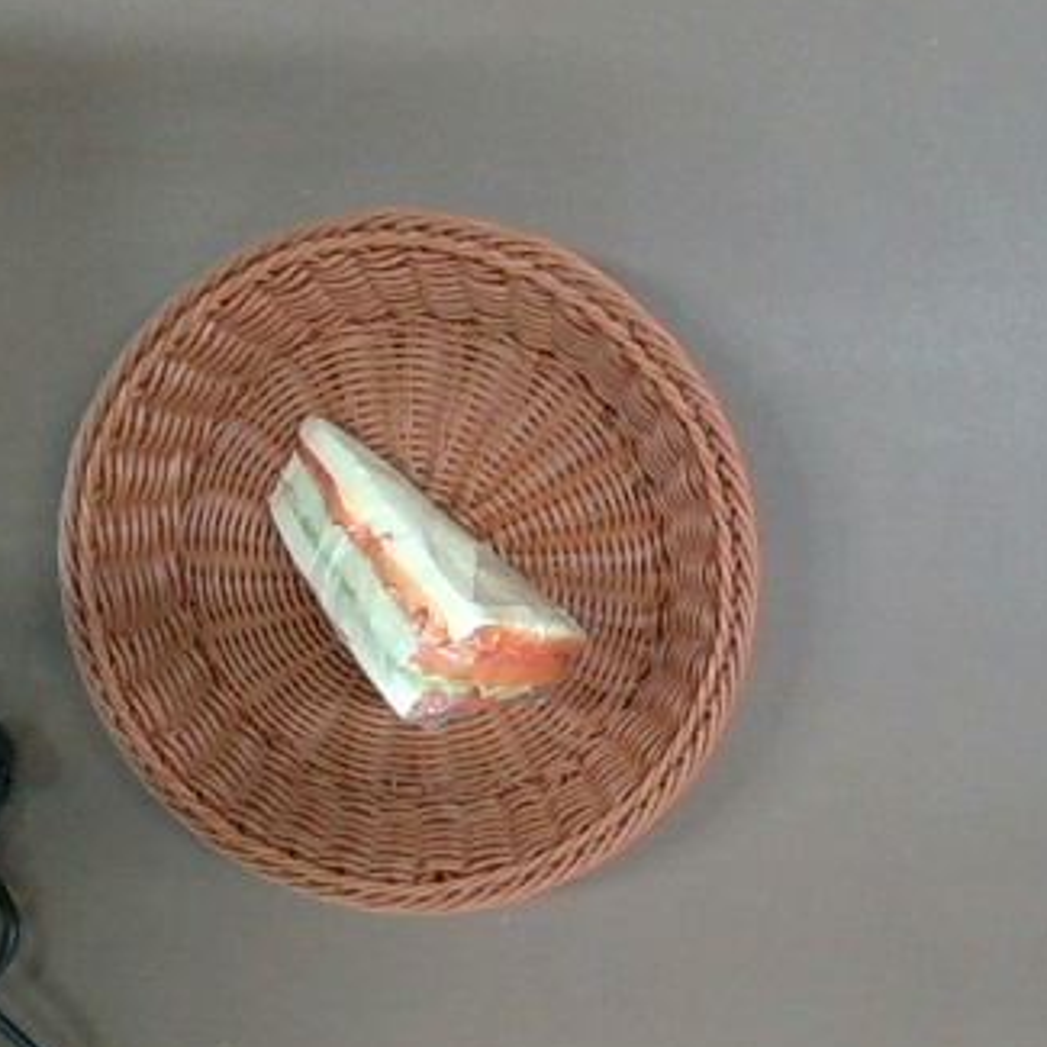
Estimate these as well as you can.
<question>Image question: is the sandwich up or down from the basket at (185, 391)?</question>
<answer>down</answer>
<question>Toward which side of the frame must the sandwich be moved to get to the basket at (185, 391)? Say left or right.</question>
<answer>left</answer>
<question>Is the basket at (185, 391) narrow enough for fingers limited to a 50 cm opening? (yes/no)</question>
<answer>yes</answer>
